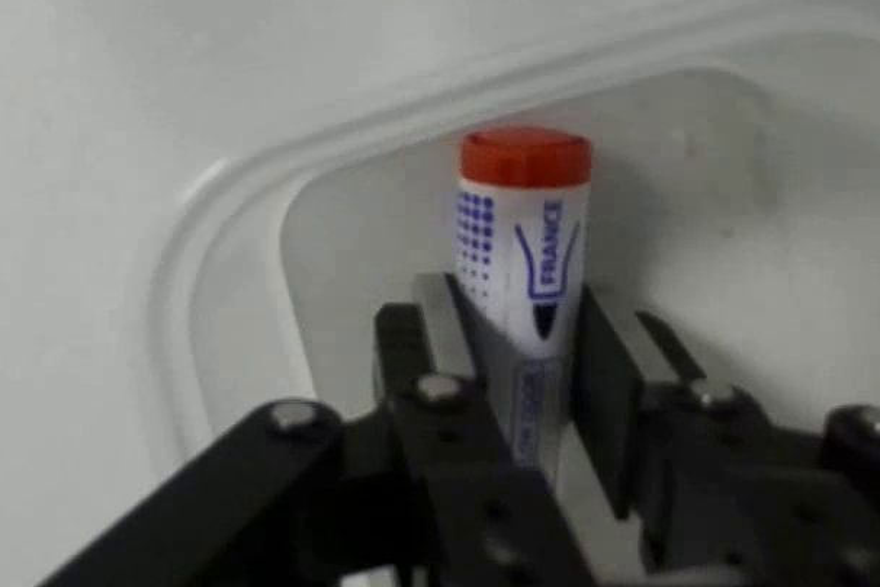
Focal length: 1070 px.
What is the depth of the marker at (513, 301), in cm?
15.7
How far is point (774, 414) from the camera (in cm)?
18.2
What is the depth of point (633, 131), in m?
0.171
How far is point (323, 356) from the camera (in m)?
0.181
